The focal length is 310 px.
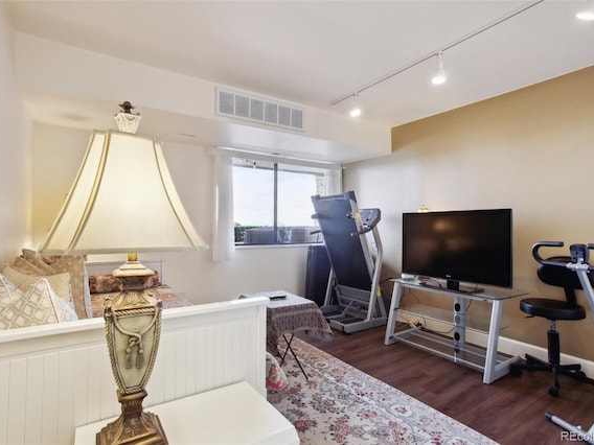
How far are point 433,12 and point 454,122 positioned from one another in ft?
6.17

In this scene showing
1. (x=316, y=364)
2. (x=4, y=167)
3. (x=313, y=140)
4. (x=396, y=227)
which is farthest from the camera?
(x=396, y=227)

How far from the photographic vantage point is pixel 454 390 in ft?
7.90

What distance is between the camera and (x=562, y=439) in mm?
1867

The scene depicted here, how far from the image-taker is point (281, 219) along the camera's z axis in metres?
4.69

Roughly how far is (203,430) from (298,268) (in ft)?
12.0

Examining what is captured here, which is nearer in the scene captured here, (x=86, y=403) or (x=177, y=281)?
(x=86, y=403)

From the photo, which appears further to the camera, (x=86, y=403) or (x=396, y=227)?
(x=396, y=227)

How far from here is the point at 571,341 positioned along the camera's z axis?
269cm

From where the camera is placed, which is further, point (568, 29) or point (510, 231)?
point (510, 231)

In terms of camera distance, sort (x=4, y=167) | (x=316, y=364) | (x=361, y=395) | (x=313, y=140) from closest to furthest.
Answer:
(x=4, y=167)
(x=361, y=395)
(x=316, y=364)
(x=313, y=140)

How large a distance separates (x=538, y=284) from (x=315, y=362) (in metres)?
2.19

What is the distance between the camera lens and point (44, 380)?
982 millimetres

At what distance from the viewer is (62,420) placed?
999mm

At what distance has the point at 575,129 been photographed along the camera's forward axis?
2.69m

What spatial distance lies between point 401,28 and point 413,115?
1814 mm

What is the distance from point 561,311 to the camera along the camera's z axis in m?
2.34

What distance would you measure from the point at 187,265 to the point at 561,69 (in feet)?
13.8

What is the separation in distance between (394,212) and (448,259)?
133 cm

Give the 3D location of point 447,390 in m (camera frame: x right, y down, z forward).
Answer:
(1.17, 1.31, 2.41)

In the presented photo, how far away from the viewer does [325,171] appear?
195 inches

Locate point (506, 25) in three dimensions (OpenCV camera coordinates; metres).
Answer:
(1.41, -1.33, 2.08)

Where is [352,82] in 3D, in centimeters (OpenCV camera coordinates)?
(52, -132, 289)
